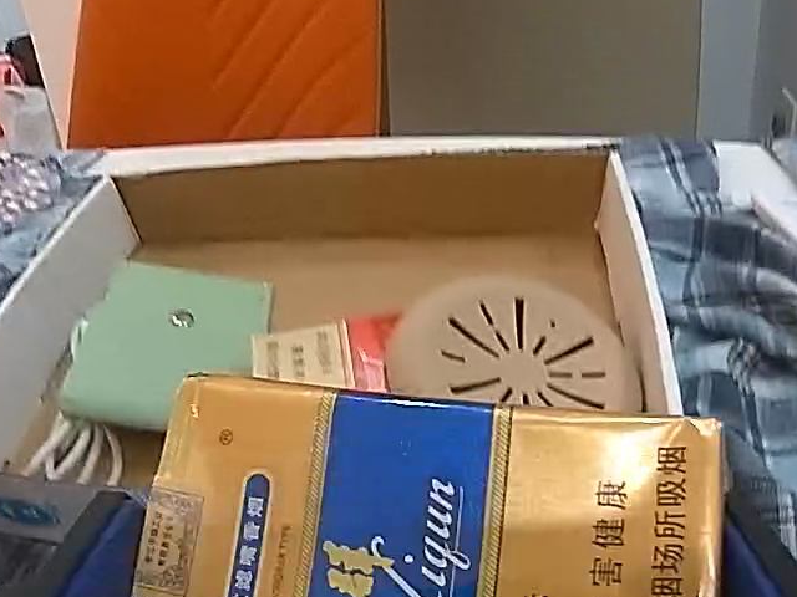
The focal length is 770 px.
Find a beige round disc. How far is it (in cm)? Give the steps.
Location: (508, 341)
Edge pixels: (396, 330), (626, 351)
Apparent size = √((626 − 396)² + (351 − 330)²) = 231 px
True size ≈ 7.4 cm
Distance = focal length × true size ÷ apparent size = 770 × 7.4 ÷ 231 = 24.7 cm
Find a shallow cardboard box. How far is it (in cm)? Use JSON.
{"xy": [349, 229], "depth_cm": 35.3}
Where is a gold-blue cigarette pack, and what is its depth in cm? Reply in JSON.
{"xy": [446, 582], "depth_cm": 9.8}
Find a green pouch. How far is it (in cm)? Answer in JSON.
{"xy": [162, 323], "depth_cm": 28.4}
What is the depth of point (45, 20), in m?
1.617
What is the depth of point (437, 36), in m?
1.030
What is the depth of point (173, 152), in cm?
47.8
